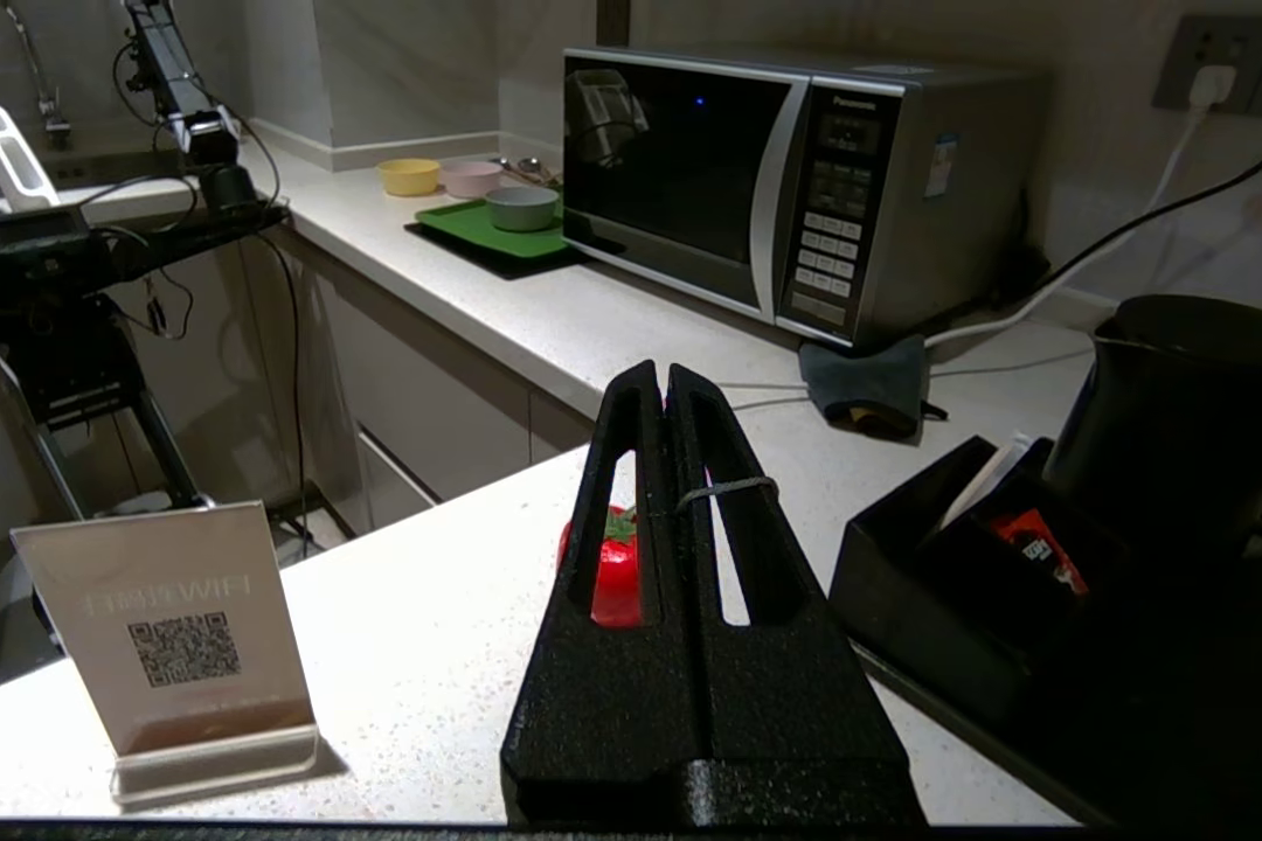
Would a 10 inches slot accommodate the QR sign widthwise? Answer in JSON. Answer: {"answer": true}
